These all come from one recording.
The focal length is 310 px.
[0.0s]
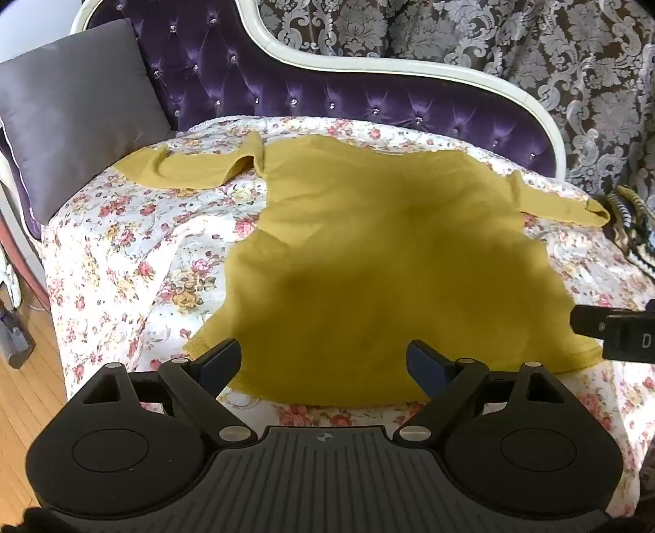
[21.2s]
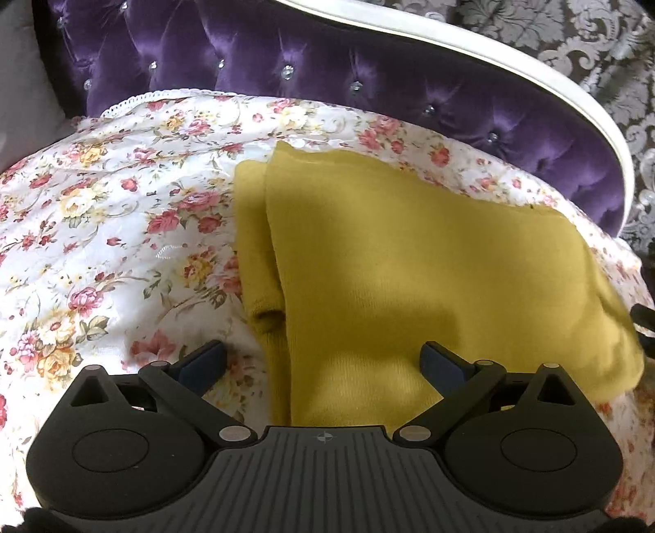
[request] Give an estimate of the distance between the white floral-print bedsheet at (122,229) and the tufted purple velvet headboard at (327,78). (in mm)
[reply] 300 millimetres.
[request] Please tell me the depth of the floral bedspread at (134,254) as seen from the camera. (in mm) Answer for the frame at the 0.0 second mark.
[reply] 329 millimetres.
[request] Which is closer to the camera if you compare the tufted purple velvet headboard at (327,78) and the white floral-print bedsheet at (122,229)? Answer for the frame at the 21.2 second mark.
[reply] The white floral-print bedsheet.
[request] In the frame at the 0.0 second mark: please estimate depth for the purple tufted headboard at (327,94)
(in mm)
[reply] 600 millimetres.
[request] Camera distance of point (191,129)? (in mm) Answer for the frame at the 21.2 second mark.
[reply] 261 millimetres.
